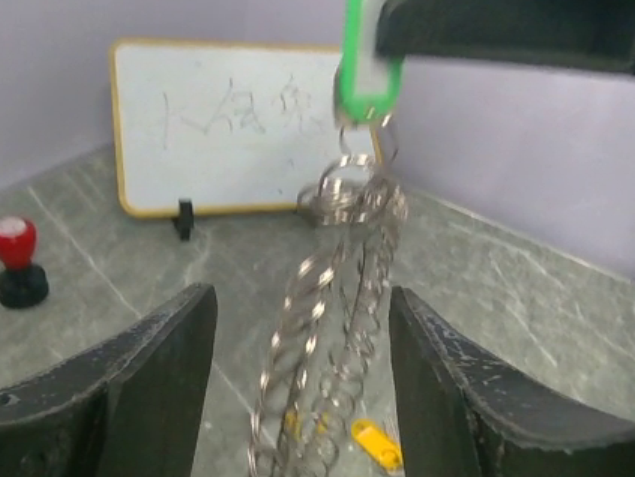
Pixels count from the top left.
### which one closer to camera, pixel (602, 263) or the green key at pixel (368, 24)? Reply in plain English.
The green key at pixel (368, 24).

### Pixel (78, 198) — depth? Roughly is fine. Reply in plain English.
Pixel (78, 198) sits about 65 cm away.

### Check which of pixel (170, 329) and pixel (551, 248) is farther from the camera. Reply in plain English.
It would be pixel (551, 248).

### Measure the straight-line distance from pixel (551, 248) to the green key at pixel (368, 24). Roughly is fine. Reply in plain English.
Just about 62 cm.

